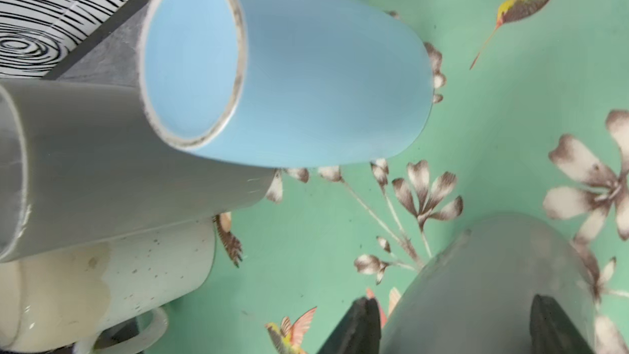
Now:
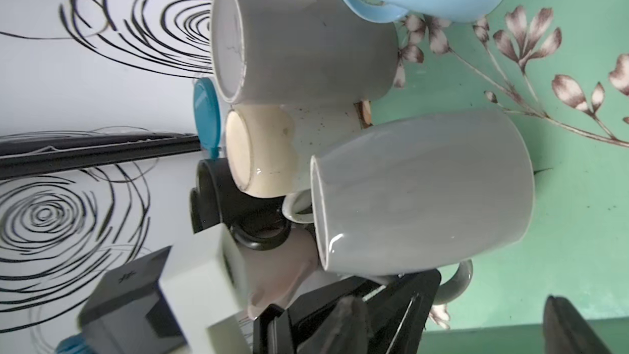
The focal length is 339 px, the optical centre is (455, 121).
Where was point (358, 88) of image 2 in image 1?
[215, 206]
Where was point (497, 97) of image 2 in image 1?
[391, 246]
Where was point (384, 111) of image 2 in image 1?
[249, 222]
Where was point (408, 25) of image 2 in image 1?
hidden
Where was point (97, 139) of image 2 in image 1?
out of view
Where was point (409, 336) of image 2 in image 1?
out of view
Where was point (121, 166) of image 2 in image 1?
out of view
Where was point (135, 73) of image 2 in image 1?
out of view
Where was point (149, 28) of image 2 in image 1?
out of view
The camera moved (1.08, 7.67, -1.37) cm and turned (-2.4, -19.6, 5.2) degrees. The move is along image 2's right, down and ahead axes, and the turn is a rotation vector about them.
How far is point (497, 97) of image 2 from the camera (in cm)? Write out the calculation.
In image 1: (391, 246)
Lens distortion: small, but non-square pixels can throw off triangulation
Depth ≈ 22.1 cm
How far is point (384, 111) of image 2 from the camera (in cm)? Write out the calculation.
In image 1: (249, 222)
Lens distortion: small, but non-square pixels can throw off triangulation
Depth ≈ 30.5 cm
